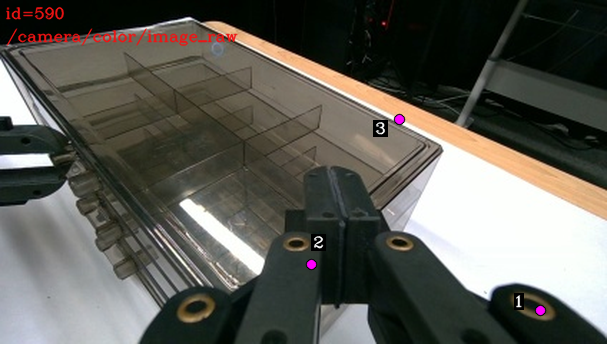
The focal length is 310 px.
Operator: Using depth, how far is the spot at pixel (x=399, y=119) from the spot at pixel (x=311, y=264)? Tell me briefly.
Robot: 0.368 m
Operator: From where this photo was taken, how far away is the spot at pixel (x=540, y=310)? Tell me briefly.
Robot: About 0.054 m.
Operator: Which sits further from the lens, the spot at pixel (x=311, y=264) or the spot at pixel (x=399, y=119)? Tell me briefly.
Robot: The spot at pixel (x=399, y=119).
